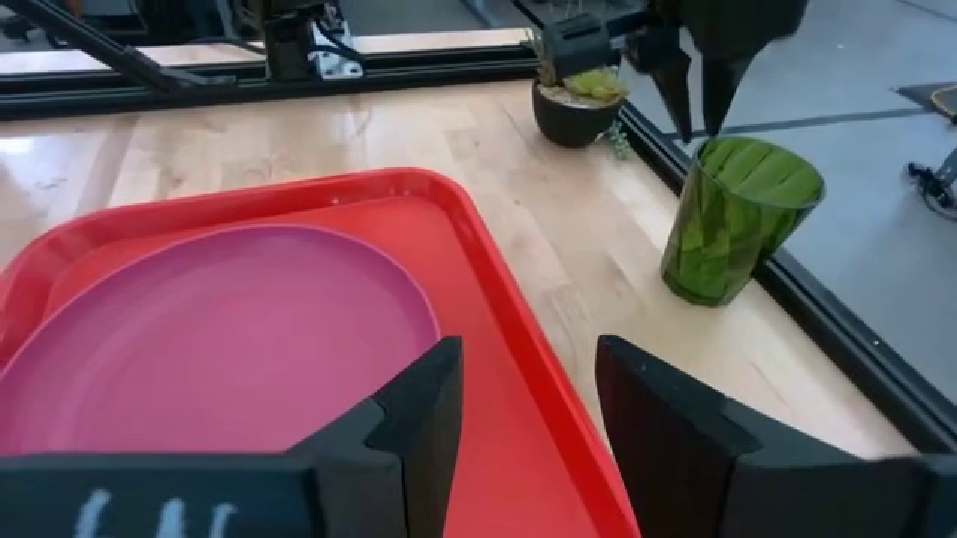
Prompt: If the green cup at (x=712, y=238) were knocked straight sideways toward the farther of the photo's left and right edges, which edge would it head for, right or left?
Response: left

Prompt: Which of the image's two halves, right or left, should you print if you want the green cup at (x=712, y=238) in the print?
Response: right

